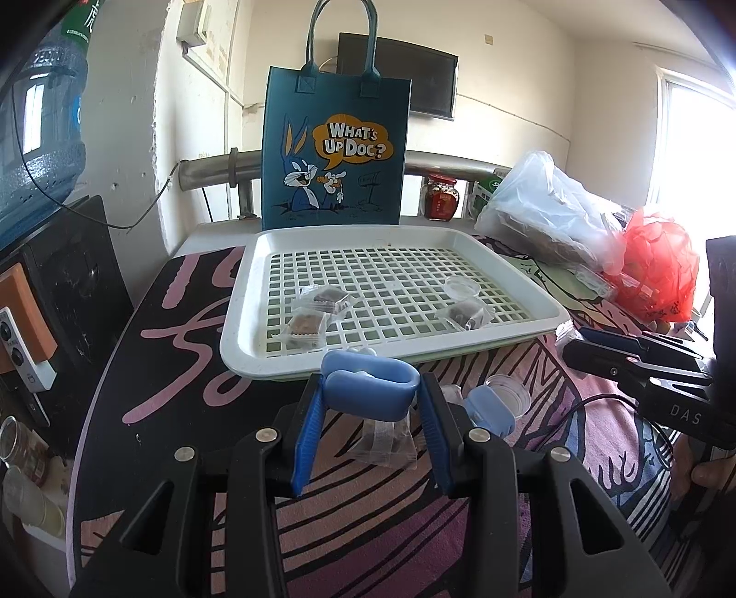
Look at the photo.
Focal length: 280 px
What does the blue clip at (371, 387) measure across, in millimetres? 37 millimetres
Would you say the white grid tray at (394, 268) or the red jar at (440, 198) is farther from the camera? the red jar
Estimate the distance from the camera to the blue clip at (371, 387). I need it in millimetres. 107 millimetres
